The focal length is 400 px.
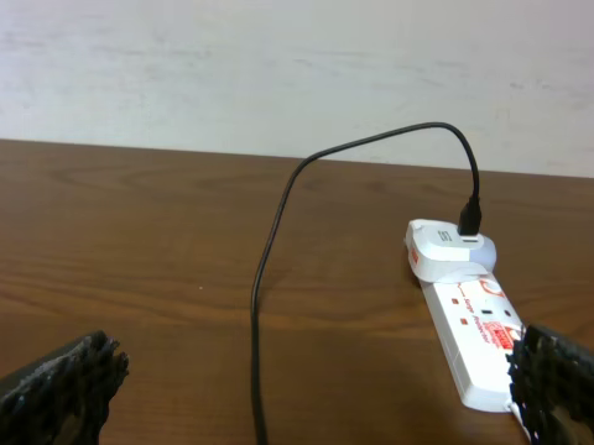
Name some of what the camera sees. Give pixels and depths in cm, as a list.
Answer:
- white adapter (448, 242): 33.3 cm

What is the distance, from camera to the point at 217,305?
13.18 inches

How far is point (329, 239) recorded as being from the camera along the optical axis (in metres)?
0.419

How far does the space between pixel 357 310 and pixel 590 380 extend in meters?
0.266

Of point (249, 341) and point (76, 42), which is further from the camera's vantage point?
point (76, 42)

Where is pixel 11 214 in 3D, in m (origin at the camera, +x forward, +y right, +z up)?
(0.447, -0.313, 0.009)

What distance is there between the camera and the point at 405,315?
1.078 feet

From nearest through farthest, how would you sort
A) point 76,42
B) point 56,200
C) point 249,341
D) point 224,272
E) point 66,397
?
point 66,397 < point 249,341 < point 224,272 < point 56,200 < point 76,42

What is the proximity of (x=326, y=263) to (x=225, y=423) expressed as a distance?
175 millimetres

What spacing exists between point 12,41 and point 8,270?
1.189 ft

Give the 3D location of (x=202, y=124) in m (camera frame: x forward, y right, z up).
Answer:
(0.595, -0.139, 0.145)

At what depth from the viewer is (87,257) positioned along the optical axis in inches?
15.14

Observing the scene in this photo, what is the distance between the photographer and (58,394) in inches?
2.80

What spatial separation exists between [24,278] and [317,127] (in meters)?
0.404

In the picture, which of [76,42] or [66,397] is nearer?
[66,397]

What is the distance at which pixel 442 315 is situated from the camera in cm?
31.1

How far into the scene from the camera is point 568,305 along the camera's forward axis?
13.33 inches

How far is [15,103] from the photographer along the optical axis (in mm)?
592
